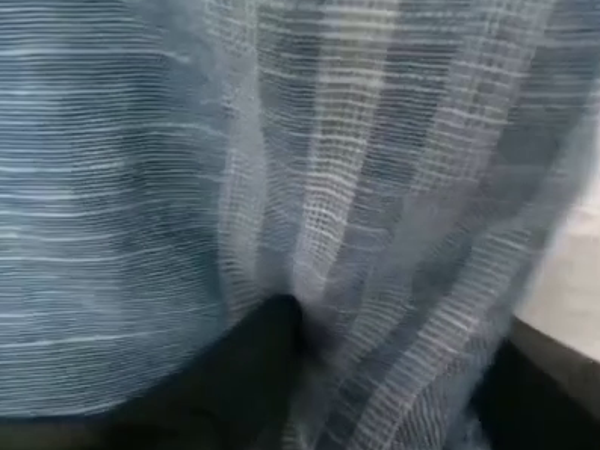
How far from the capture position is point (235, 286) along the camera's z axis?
108 mm

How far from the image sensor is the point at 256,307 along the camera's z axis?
0.096 meters

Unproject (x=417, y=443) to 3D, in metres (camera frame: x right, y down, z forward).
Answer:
(0.021, 0.038, 0.084)

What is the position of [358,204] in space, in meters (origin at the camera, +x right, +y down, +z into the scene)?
(0.011, -0.004, 0.091)

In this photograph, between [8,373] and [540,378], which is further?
[8,373]

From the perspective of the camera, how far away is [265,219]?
99mm

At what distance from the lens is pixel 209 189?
4.21 inches

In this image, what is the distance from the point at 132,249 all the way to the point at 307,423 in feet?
0.172

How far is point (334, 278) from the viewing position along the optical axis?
0.093m

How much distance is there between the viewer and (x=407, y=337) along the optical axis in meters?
0.085

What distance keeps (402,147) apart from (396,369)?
0.129 ft

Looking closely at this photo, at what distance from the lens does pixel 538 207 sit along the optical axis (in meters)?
0.089

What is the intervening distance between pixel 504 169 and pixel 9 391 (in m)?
0.116

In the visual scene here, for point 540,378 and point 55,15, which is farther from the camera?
point 55,15

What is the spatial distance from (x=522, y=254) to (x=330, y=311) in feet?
0.120

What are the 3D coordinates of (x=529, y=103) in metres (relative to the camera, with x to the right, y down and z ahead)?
(0.041, -0.022, 0.085)

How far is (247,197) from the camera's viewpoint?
0.101 metres

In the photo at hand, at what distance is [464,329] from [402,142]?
0.034 metres

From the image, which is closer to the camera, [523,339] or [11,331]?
[523,339]

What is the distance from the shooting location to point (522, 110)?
0.085 meters
